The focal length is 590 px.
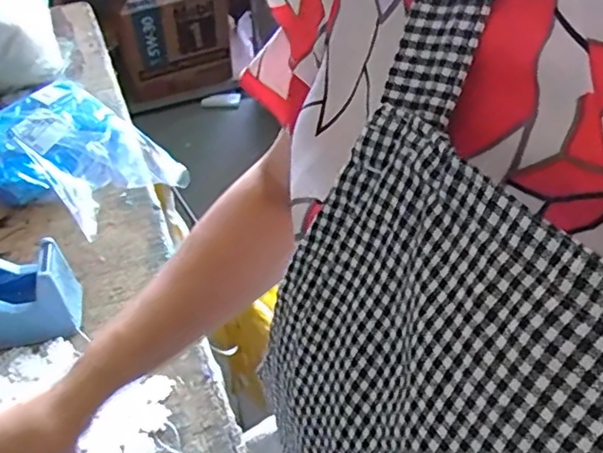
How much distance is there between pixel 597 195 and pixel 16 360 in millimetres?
585

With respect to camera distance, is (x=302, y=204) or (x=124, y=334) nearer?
(x=302, y=204)

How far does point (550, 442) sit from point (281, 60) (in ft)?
0.77

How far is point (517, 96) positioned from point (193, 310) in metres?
0.29

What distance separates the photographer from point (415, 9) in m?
0.18

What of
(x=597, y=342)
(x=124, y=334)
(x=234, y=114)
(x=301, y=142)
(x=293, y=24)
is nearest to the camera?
(x=597, y=342)

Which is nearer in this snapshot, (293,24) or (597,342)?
(597,342)

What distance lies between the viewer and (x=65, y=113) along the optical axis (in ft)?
2.63

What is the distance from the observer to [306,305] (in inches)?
8.33

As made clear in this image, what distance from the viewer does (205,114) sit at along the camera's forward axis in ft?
7.18

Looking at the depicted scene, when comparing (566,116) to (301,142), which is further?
(301,142)

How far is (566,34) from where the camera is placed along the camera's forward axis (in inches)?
6.15

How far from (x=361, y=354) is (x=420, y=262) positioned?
0.124ft

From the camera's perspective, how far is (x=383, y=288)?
187 mm

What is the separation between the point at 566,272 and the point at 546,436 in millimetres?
36

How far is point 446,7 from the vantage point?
0.18 metres

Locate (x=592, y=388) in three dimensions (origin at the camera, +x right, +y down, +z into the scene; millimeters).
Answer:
(60, 33, 132)

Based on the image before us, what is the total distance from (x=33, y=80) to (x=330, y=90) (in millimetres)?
896

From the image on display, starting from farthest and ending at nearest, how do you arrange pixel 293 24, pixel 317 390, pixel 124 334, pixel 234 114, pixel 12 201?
pixel 234 114 → pixel 12 201 → pixel 124 334 → pixel 293 24 → pixel 317 390

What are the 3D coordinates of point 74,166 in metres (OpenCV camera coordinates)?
(-0.288, -0.077, 0.722)

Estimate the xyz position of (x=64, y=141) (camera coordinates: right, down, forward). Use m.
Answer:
(-0.315, -0.113, 0.756)

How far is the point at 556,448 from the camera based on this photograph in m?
0.14

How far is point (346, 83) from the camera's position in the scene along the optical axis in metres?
0.23
